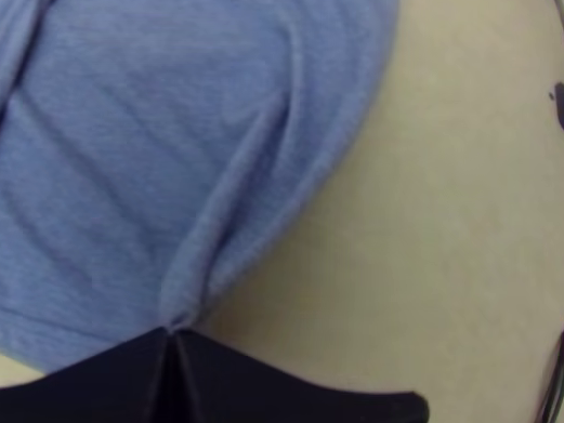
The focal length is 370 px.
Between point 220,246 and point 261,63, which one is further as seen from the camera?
point 261,63

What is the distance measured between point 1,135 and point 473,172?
293mm

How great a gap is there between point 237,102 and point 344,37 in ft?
0.281

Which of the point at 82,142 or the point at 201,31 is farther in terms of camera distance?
the point at 201,31

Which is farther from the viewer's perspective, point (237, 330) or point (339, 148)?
point (339, 148)

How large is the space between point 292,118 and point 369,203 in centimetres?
6.0

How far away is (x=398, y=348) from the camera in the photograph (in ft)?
0.620

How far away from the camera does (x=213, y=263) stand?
0.582 ft

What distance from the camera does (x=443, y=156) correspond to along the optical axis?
213 millimetres

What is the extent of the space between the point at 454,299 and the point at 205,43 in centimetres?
20.6

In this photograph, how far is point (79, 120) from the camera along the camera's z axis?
18.5cm

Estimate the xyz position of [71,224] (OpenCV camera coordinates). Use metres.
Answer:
(-0.110, 0.006, 0.174)

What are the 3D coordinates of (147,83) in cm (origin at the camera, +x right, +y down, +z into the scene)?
(-7.2, -7.4, 19.4)

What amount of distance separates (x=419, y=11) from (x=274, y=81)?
0.445 feet

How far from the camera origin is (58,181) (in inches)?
6.98

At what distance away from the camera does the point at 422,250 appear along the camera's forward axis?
7.89 inches

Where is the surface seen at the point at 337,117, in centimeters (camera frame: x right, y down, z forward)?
(3.2, -5.1, 20.2)

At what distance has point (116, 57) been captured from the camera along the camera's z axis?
0.195 metres

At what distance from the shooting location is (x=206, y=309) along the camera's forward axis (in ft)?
0.573

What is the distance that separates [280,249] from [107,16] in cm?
18.1

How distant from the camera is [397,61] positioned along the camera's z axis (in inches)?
8.70
